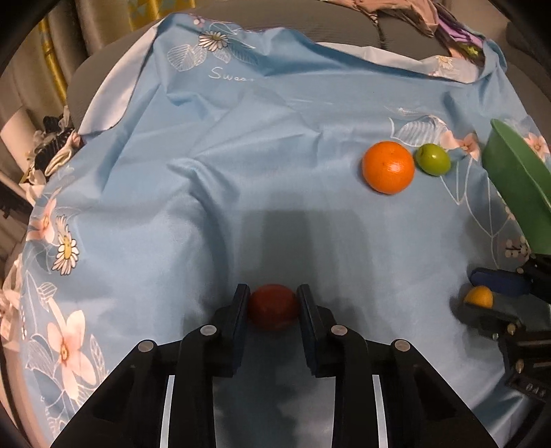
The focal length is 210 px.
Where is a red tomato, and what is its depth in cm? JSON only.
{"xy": [273, 307], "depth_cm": 10.4}
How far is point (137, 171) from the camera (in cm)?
15.2
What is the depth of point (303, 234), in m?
0.15
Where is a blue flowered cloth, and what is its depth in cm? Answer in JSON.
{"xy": [207, 172], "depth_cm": 14.9}
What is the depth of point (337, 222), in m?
0.15
